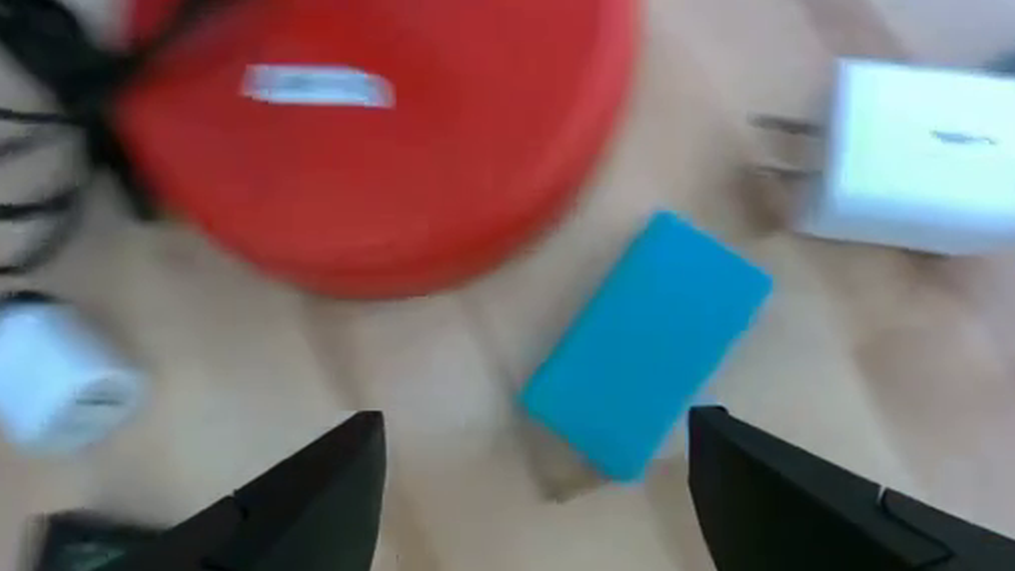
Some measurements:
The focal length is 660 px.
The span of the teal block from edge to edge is 36 mm.
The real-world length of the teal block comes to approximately 64 mm.
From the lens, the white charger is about 158 mm away.
